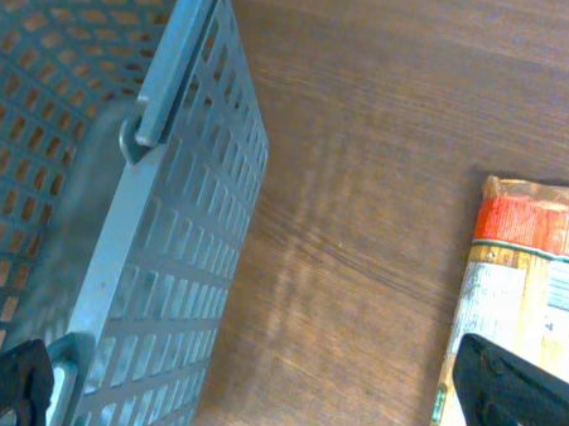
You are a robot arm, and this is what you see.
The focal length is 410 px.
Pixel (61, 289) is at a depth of 43.3 centimeters.
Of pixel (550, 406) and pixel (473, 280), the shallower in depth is pixel (550, 406).
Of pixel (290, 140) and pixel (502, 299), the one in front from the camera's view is pixel (502, 299).
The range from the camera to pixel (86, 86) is 44.2 centimeters.
